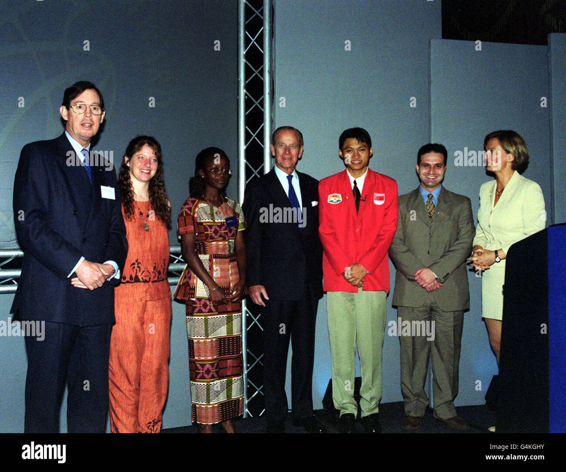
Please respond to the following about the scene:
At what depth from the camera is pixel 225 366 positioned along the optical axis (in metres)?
3.23

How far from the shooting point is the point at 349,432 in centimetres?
328

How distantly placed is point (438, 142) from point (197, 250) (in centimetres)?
221

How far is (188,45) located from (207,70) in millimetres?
229

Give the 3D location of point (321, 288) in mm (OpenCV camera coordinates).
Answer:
(277, 372, 3510)

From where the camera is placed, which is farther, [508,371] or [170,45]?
[170,45]

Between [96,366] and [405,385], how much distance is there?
84.1 inches

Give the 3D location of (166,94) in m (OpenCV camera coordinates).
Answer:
(-0.90, -1.09, 3.79)

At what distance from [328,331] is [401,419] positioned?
853mm

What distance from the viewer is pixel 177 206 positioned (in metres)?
3.86

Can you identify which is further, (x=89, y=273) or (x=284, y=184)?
(x=284, y=184)

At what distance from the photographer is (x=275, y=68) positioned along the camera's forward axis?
3904 millimetres

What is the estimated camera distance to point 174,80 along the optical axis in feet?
12.5

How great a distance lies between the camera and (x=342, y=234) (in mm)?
3463

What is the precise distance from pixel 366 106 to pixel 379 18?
75 cm

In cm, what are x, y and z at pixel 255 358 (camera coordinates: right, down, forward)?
(-22, 96, 385)

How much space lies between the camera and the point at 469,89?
412 cm

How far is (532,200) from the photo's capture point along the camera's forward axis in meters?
3.37

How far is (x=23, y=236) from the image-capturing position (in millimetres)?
2385

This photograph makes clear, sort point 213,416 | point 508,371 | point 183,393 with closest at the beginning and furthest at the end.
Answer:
1. point 508,371
2. point 213,416
3. point 183,393

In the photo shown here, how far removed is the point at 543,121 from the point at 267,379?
3.18 meters

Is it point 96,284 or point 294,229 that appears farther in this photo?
point 294,229

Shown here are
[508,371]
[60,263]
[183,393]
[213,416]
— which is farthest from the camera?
[183,393]
